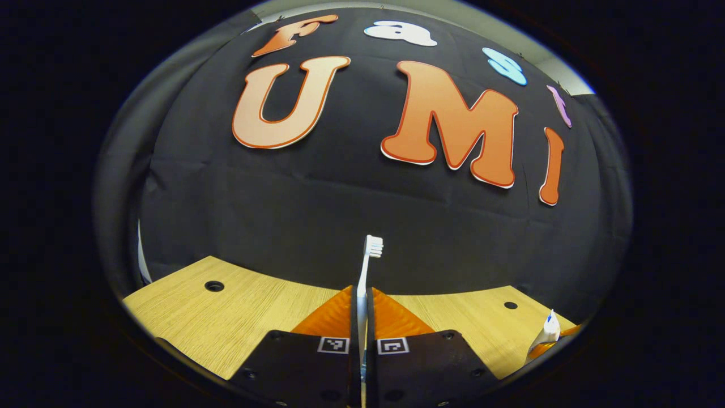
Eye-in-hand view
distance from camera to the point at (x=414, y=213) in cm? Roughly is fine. about 40 cm
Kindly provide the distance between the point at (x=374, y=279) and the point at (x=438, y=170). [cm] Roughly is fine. about 34 cm
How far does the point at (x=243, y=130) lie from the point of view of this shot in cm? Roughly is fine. about 34 cm
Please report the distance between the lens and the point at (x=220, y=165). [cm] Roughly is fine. about 36 cm
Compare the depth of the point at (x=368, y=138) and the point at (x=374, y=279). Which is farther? the point at (x=374, y=279)
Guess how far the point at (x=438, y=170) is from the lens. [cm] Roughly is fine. about 37 cm
